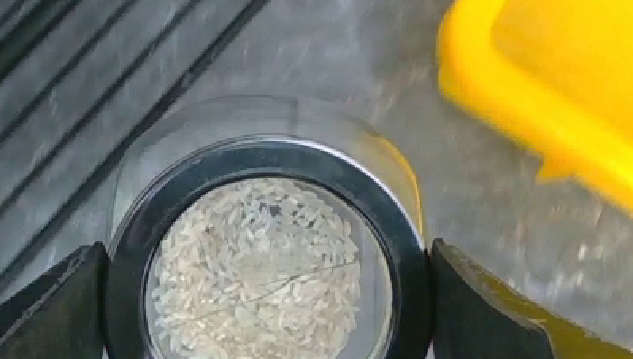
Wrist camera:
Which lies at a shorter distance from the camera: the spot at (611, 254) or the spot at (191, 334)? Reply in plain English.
Between the spot at (611, 254) and the spot at (191, 334), the one that comes first in depth is the spot at (191, 334).
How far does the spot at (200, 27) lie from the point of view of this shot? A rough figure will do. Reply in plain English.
The distance between the lens and the spot at (200, 27) is 247 mm.
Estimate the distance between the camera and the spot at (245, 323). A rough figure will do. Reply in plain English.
The distance from the camera to the spot at (245, 323) is 134 mm.
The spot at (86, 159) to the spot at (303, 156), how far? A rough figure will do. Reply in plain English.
A string stretched from the spot at (86, 159) to the spot at (303, 156) would measure 132 mm.
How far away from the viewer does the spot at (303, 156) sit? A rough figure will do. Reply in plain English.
From where the picture was taken, the spot at (303, 156) is about 133 mm away.
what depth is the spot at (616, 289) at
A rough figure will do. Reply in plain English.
From the lens, the spot at (616, 289) is about 261 mm away.
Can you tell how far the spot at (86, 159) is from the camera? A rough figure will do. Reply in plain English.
The photo places the spot at (86, 159) at a depth of 238 mm.
